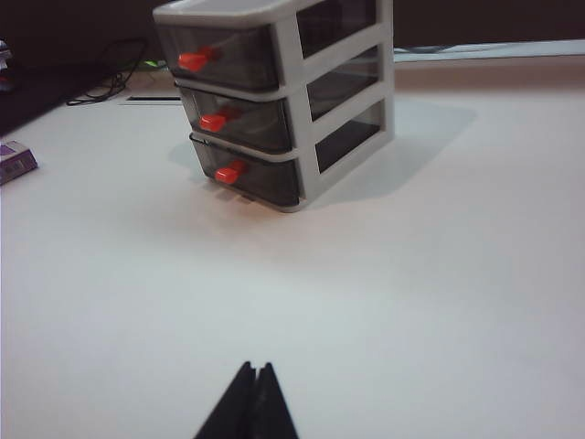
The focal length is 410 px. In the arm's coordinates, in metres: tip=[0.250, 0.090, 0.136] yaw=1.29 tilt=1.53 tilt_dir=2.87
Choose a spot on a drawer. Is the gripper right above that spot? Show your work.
Drawer: at (271, 182)
Spot straight below the gripper: below the image
Offset right in the image ≈ -0.031 m
Offset up in the image ≈ 0.248 m
Image right, in the arm's axes = (cos(yaw), sin(yaw)) = (cos(1.29), sin(1.29)) = (0.277, 0.961)
Image up, in the arm's axes = (-sin(yaw), cos(yaw)) = (-0.961, 0.277)
Move = offset right * image right + offset up * image up = -0.031 * (0.277, 0.961) + 0.248 * (-0.961, 0.277) = (-0.247, 0.039) m
New position = tip + move = (0.250, 0.090) + (-0.247, 0.039) = (0.003, 0.129) m
Length of the move = sqrt((-0.247)^2 + 0.039^2) = 0.250 m
Lined up (within 0.02 m)? 0.250 >= 0.02, so no
